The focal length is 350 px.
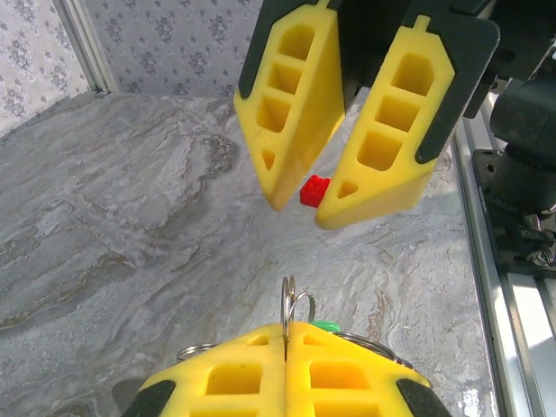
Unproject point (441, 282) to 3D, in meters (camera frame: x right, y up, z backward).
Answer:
(0.148, -0.067, -0.319)

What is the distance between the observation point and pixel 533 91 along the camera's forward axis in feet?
0.962

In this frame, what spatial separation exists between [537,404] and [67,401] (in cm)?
33.9

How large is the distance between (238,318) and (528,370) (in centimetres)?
22.6

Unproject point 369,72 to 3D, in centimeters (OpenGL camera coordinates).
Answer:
(4.0, 5.9, -15.3)

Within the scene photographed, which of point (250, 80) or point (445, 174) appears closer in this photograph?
point (250, 80)

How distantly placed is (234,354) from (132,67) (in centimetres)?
83.5

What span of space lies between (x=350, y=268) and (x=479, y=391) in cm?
13.7

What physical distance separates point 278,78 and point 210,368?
9.0 centimetres

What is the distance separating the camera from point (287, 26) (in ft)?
0.367

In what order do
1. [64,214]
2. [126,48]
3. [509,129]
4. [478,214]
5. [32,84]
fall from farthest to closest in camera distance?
[126,48], [32,84], [64,214], [478,214], [509,129]

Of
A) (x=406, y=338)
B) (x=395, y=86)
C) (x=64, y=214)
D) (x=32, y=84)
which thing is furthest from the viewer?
(x=32, y=84)

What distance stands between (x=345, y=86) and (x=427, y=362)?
225mm

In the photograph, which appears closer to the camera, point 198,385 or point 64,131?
point 198,385

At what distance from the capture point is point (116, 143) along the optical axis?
21.89 inches

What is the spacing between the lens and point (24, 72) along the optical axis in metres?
0.643

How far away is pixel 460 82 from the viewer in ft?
0.309

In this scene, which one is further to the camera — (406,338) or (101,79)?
(101,79)

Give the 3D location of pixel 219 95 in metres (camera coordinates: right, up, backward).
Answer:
(-0.126, 0.242, -0.761)

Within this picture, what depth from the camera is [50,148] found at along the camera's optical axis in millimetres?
561

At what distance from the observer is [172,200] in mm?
437

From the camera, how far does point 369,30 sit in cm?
13.4

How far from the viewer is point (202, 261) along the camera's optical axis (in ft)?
1.176
